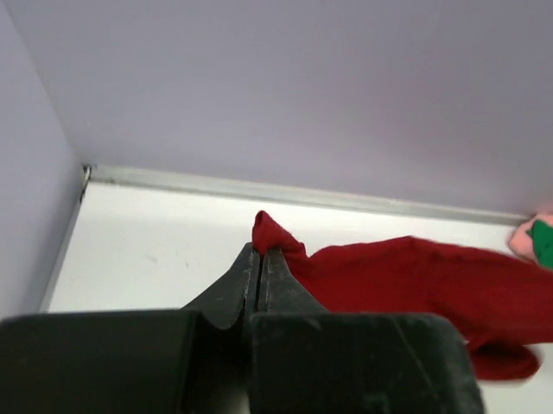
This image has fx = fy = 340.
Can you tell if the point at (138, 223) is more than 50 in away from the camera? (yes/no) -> no
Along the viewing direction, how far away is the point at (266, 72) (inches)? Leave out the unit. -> 17.6
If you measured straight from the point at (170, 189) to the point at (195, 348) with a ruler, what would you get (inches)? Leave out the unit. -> 24.2
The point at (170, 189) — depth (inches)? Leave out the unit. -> 24.5
